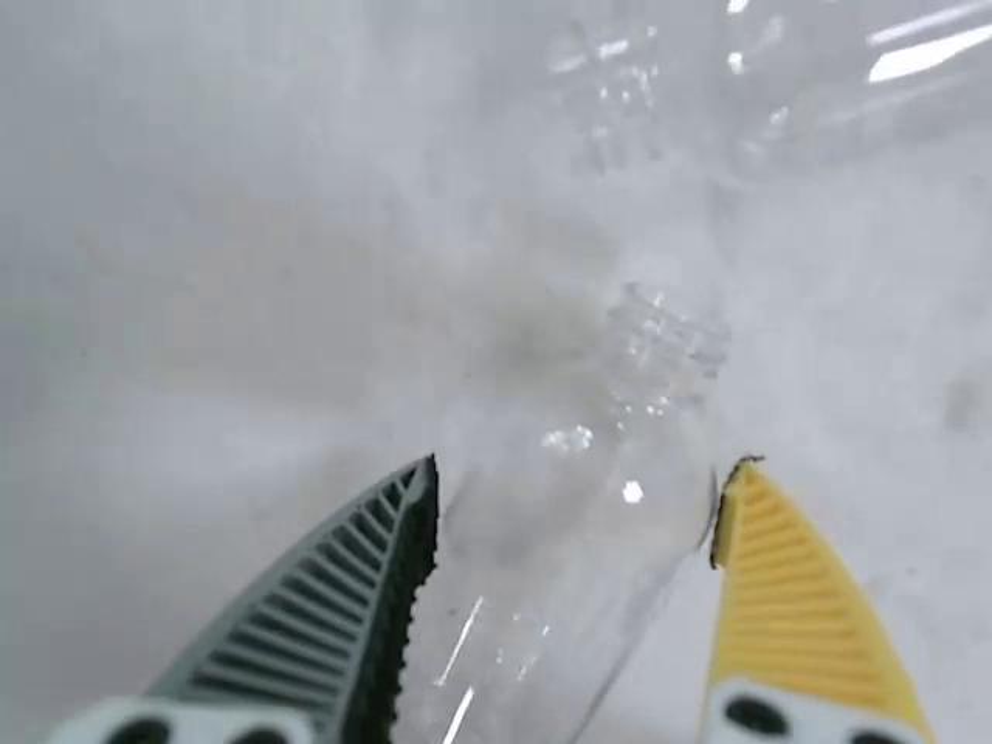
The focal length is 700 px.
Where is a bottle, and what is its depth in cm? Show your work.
Position in the image: (580, 510)
Opposite edges: (463, 488), (671, 569)
Size in pixels = sqrt((671 - 463)^2 + (569 - 488)^2) = 223 px
Actual size ≈ 4.9 cm
Distance from the camera = focal length * actual size / size in pixels = 700 * 4.9 / 223 = 15.4 cm
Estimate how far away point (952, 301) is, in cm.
13.0
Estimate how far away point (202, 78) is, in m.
0.117
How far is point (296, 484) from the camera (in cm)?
14.7
